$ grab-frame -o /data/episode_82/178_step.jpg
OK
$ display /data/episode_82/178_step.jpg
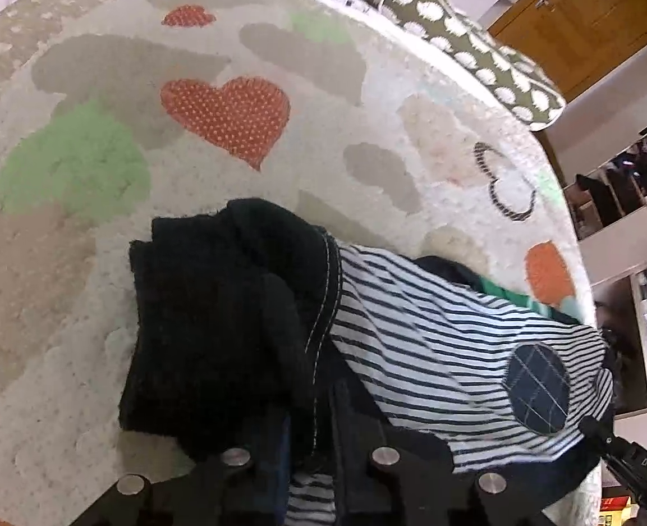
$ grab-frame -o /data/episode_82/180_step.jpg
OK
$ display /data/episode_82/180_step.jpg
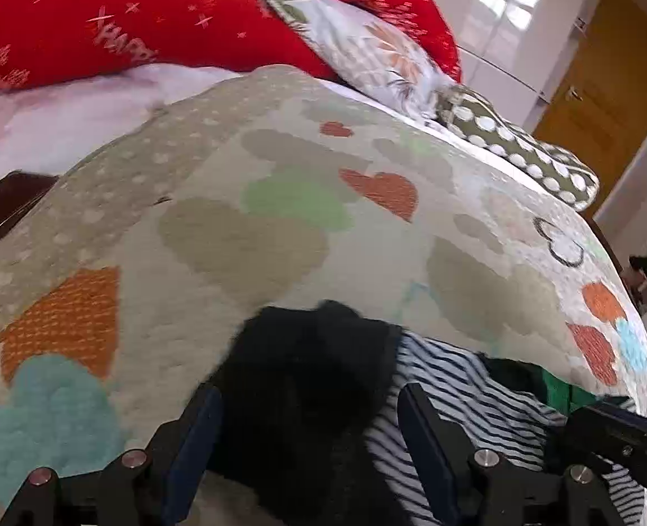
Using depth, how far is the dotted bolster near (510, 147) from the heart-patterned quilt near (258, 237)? About 632mm
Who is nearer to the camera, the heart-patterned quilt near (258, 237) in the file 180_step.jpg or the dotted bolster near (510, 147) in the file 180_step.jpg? The heart-patterned quilt
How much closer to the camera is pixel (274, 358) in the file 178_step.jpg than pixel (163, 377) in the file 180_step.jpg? 36mm
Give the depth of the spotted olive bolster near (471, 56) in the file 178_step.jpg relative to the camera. About 470mm
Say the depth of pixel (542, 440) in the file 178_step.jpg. About 207mm
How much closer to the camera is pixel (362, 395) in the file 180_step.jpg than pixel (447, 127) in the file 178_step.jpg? 196mm
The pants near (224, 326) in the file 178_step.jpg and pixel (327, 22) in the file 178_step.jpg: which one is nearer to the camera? The pants near (224, 326) in the file 178_step.jpg
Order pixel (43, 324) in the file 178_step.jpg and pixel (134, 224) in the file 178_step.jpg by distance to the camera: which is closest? Pixel (43, 324) in the file 178_step.jpg
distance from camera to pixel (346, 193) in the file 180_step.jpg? About 333mm
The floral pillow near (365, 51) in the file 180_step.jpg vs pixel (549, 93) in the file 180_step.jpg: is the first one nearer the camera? Yes
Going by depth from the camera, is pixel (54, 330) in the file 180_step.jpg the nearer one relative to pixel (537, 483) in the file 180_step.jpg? No
